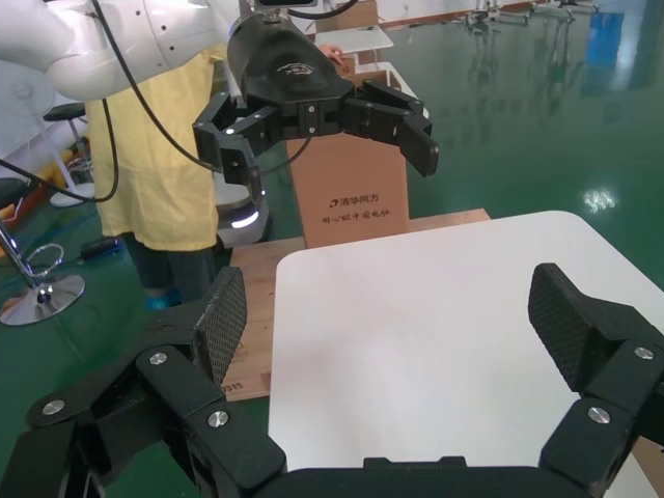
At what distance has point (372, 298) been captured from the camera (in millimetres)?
705

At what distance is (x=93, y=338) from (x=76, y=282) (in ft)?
1.515

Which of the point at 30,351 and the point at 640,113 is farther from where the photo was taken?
the point at 640,113

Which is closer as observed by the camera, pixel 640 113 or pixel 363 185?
pixel 363 185

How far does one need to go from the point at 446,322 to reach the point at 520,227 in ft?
0.985

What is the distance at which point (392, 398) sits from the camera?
54.6cm

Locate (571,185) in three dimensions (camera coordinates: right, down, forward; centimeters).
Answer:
(125.8, -33.6, 229.6)

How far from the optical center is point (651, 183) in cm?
221.7

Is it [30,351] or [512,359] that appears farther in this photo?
[30,351]

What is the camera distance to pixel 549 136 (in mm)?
2753

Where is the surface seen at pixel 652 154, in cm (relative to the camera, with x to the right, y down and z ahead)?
(182.4, -54.2, 244.8)

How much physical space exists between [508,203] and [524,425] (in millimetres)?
1914

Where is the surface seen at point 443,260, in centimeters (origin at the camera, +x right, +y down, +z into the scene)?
(19.2, 2.1, 76.8)

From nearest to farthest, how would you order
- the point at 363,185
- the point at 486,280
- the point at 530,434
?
the point at 530,434 < the point at 486,280 < the point at 363,185

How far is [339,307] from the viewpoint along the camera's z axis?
694mm

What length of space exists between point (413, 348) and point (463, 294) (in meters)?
0.139

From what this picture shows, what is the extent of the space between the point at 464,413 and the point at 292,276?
36.8 cm

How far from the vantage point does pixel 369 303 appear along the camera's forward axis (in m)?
0.697

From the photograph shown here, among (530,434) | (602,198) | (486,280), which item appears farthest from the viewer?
(602,198)

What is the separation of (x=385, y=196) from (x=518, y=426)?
45.88 inches

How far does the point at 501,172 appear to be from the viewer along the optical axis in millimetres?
2483

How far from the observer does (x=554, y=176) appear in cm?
237.7

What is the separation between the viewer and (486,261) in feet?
2.480
